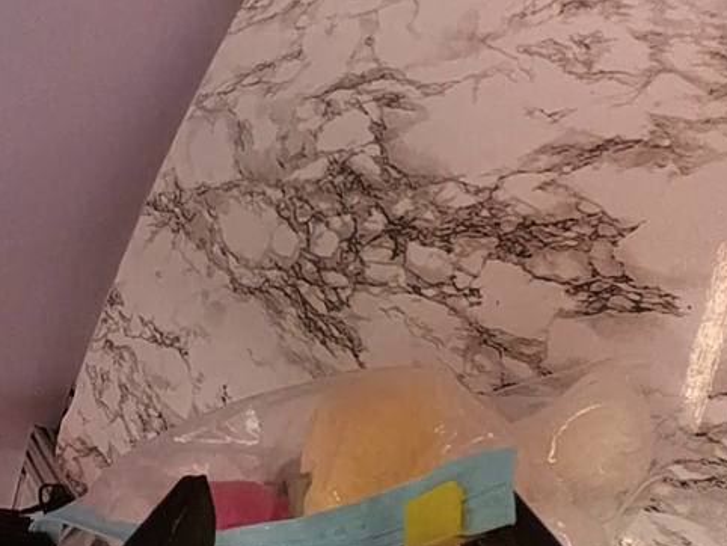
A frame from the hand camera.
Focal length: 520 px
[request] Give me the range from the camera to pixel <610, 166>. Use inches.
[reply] 11.4 inches
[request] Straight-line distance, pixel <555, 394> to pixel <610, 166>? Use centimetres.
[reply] 13.8 centimetres
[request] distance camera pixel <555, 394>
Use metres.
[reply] 0.272 metres
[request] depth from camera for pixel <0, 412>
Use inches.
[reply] 21.1 inches
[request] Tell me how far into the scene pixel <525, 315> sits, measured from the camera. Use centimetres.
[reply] 29.6 centimetres
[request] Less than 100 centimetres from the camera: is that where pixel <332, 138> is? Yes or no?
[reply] yes
